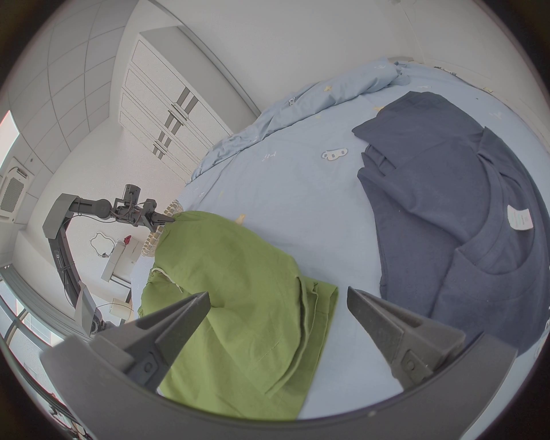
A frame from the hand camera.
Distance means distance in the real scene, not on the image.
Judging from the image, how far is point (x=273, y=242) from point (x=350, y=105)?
Straight line: 48.2 cm.
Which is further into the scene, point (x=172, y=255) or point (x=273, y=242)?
Point (x=172, y=255) is the farther one.
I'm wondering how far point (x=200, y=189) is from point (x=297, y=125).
~56.1 cm
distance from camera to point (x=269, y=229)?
It's about 24.0 cm away.
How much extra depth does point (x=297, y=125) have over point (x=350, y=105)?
Just about 11.8 cm.
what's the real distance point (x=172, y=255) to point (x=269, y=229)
~22.4 cm
